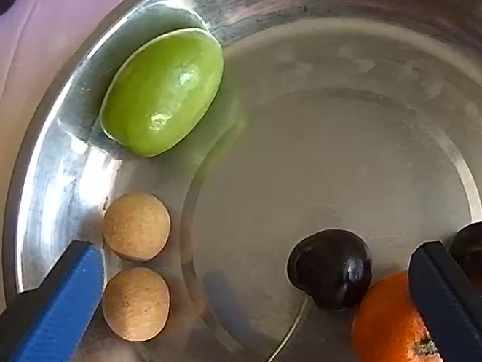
**Question:** The green fruit at (161,92): how long? Answer in centimetres.
**Answer:** 5.4 centimeters.

**Question:** Find the depth of the steel bowl. Answer in centimetres.
**Answer:** 17.4 centimeters.

**Question:** What's the camera's distance to the green fruit at (161,92)? Answer in centimetres.
**Answer:** 15.9 centimeters.

**Question:** Planning a pinch grasp on the green fruit at (161,92): how wide is it? Answer in centimetres.
**Answer:** 3.7 centimeters.

**Question:** Give me the range from the camera to the orange fruit at (395,349). Answer in centimetres.
**Answer:** 11.1 centimeters.

